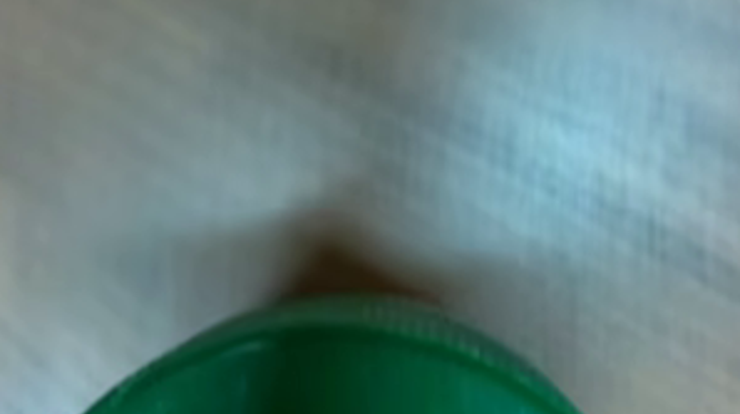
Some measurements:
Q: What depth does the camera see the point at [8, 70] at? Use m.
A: about 0.156m
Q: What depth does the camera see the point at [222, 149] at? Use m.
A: about 0.158m
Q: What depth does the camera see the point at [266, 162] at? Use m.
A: about 0.158m
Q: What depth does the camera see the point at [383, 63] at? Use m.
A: about 0.156m
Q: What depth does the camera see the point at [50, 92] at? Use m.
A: about 0.157m
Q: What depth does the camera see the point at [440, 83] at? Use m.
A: about 0.156m
